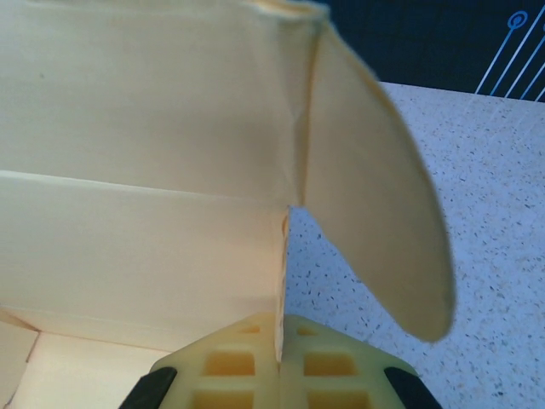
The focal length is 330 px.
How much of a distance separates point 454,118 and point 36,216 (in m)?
0.41

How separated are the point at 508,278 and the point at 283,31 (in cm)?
27.9

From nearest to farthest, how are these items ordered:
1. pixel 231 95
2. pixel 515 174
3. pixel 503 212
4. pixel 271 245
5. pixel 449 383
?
pixel 231 95 → pixel 271 245 → pixel 449 383 → pixel 503 212 → pixel 515 174

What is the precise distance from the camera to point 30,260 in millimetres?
112

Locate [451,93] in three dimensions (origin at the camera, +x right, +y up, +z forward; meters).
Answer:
(0.222, 0.143, 0.412)

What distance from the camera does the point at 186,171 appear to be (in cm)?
7.2

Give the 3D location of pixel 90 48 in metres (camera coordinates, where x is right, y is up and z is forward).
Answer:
(-0.030, 0.026, 0.054)

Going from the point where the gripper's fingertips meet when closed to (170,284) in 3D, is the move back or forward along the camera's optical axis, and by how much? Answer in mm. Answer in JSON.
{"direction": "forward", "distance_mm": 18}

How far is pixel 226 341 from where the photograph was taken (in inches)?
2.92

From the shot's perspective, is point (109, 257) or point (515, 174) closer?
point (109, 257)

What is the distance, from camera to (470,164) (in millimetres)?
329

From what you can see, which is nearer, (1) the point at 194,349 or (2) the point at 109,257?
(1) the point at 194,349

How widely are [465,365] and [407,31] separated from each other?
34.2cm

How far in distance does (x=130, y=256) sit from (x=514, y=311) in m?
0.26

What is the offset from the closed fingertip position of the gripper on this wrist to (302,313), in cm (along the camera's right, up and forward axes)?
(1.8, -3.7, 13.1)

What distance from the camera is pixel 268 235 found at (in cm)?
8.5

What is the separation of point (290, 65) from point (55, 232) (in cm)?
8.6

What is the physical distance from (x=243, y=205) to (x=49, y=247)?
0.07m

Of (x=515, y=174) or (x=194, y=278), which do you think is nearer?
(x=194, y=278)

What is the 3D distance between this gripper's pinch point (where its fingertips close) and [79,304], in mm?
91

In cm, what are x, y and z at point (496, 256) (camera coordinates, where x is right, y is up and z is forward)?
(17.6, -3.9, 26.1)

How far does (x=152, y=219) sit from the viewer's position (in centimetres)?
8.6

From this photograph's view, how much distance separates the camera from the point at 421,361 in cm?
20.8

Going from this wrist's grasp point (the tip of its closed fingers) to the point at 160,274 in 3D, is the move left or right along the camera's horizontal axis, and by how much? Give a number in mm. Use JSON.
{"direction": "left", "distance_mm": 38}

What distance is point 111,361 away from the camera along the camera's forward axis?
0.590ft

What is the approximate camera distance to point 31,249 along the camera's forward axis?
10.6 cm

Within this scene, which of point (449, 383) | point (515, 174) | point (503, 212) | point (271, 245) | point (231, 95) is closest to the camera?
point (231, 95)
